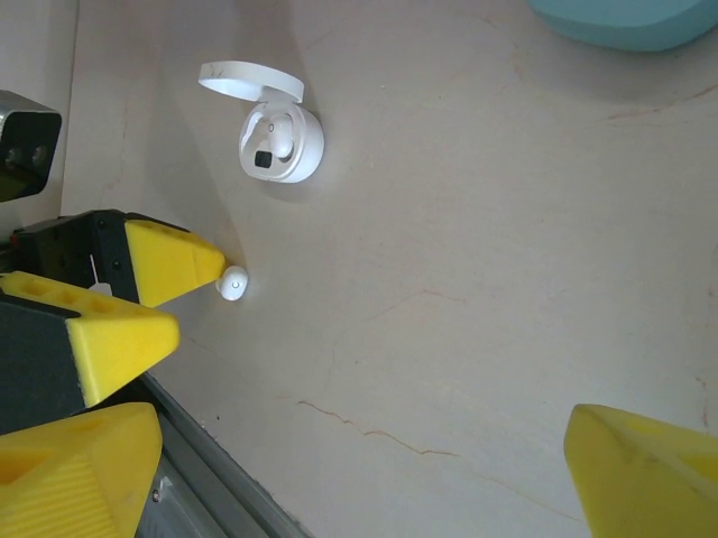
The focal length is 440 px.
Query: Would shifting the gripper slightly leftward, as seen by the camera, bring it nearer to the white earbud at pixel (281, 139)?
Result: Yes
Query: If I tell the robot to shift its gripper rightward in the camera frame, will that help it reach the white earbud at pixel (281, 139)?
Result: No
